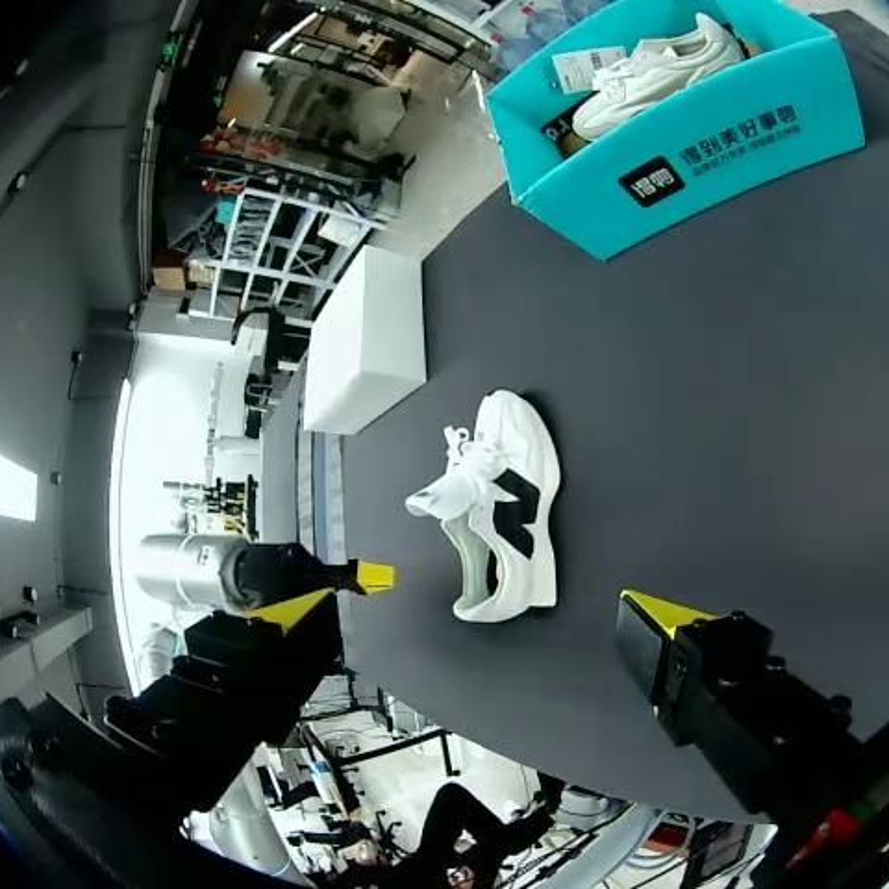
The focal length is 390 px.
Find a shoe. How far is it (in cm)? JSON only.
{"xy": [491, 500], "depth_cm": 43.8}
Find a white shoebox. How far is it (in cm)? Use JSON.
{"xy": [367, 360], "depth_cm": 64.8}
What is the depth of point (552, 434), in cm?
48.6
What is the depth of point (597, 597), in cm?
41.6
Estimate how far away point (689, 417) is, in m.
0.35
